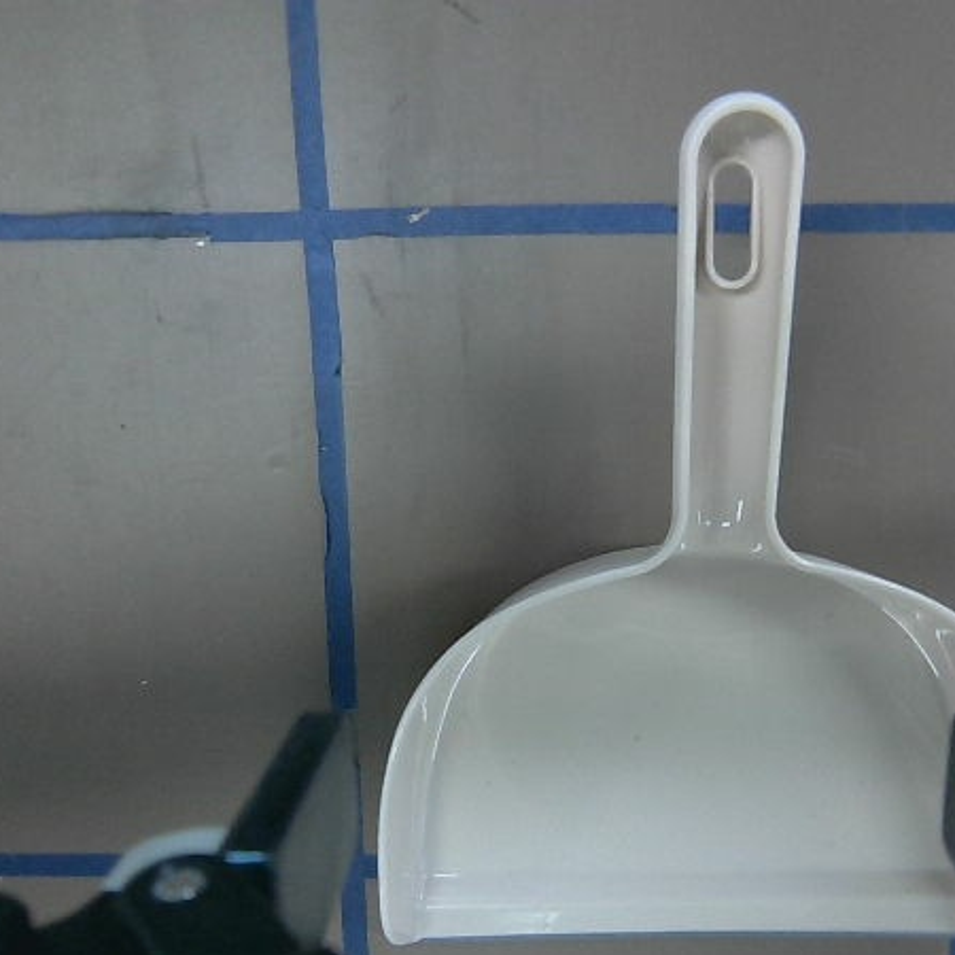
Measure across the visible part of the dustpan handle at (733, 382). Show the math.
Real size ≈ 15.5 cm
Edge pixels: (727, 550), (744, 94)
Size in the image = √((744 − 727)² + (550 − 94)²) = 456 px
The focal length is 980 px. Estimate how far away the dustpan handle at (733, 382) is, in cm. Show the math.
Distance = focal length × real size / size in the image = 980 × 15.5 / 456 = 33.3 cm
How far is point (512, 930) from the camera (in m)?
0.35
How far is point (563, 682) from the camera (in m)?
0.35
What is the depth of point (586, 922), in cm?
35.0
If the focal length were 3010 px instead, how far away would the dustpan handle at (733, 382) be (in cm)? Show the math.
Distance = focal length × real size / size in the image = 3010 × 15.5 / 456 = 102.3 cm
